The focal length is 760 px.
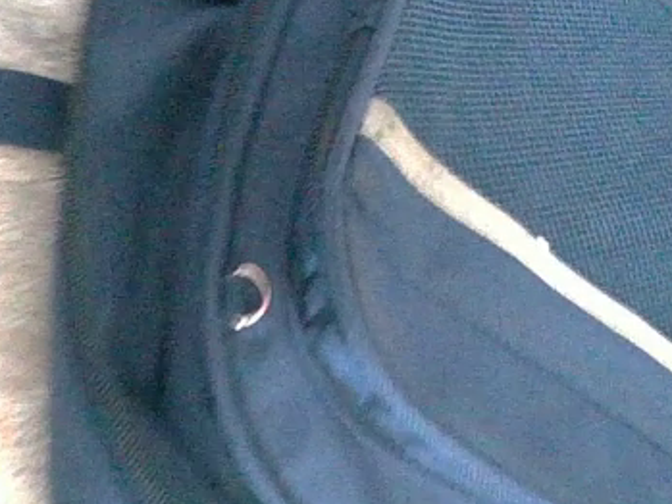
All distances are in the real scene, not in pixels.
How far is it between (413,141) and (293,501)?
0.09 m

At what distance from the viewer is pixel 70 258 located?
0.19m

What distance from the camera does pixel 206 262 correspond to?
17.3cm

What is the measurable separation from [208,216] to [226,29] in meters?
0.07

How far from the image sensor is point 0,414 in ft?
0.72

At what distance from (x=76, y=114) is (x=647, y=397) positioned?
17.4 cm

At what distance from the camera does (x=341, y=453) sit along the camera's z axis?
0.18 metres

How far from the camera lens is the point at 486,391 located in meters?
0.18

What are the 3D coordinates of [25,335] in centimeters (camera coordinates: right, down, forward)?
(-9.6, 2.6, 22.6)

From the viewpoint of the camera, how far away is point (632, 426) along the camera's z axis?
210mm

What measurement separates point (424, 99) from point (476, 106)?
17 mm

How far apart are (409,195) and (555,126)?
0.05m

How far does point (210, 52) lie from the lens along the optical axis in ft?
0.71

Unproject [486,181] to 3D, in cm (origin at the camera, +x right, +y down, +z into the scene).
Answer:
(3.7, -1.7, 19.3)

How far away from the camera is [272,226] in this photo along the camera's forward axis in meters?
0.18

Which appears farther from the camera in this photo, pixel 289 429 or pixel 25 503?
pixel 25 503

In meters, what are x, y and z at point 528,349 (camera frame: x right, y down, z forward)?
(0.048, 0.025, 0.194)

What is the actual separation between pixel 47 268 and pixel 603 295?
0.16 meters

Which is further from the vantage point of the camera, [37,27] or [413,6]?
[37,27]

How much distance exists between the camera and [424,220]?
0.18m

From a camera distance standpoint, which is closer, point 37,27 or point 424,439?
point 424,439
